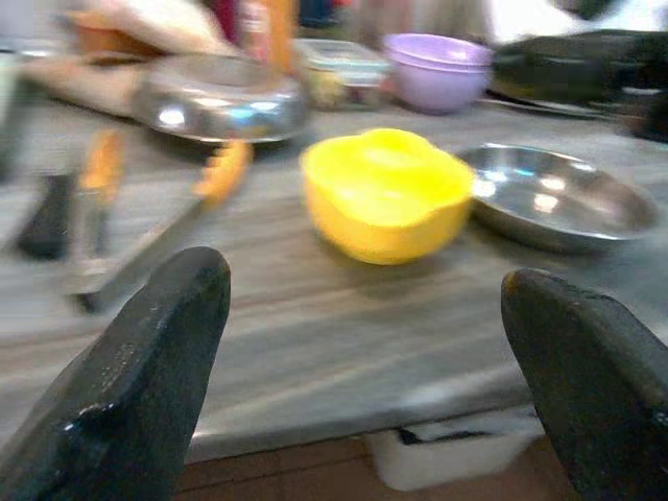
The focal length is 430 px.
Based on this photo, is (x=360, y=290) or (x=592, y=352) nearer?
(x=592, y=352)

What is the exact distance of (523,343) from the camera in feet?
0.31

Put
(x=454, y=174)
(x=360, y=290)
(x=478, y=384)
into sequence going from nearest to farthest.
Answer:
(x=478, y=384), (x=360, y=290), (x=454, y=174)

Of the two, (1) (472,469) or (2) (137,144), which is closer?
(2) (137,144)

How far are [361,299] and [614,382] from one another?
18.0 cm

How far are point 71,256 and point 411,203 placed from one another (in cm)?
21.0

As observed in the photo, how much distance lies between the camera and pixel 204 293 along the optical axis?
0.08 meters

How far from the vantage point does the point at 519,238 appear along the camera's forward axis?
0.959ft

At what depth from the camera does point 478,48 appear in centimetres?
56.7

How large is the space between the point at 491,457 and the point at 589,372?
90.0 cm

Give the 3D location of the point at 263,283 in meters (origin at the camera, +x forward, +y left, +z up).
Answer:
(0.245, 0.043, -0.019)

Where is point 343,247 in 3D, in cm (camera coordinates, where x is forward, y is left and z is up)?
(25.7, -0.4, 0.2)

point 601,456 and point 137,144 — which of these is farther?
point 137,144

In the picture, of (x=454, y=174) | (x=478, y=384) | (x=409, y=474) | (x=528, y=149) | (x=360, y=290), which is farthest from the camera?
(x=409, y=474)

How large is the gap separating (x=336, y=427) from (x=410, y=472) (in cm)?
72.7

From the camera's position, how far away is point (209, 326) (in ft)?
0.28

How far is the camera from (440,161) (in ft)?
0.96

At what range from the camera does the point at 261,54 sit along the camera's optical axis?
0.47m

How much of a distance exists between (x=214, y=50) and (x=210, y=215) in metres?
0.23

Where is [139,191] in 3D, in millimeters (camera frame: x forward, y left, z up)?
(312, 146, 44)

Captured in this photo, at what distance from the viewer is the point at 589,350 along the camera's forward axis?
0.07 metres

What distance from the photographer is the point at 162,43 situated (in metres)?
0.41

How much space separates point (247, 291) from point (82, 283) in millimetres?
83
